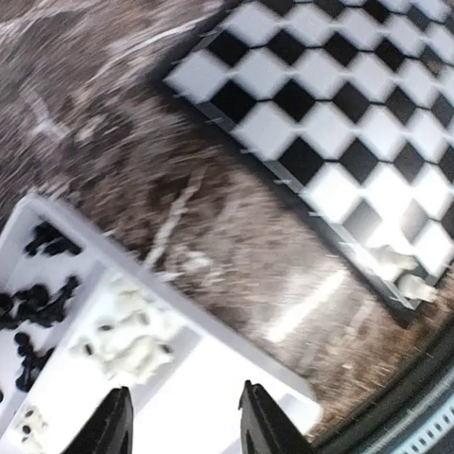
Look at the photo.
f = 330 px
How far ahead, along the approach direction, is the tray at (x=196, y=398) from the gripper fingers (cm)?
10.3
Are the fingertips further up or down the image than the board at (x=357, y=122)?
down
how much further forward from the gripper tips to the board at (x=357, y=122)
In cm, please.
15.7
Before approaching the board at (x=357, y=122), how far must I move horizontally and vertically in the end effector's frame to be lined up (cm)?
12.8 right / 7.5 up
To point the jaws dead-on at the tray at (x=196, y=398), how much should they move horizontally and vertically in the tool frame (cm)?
1.1 right / 14.0 down
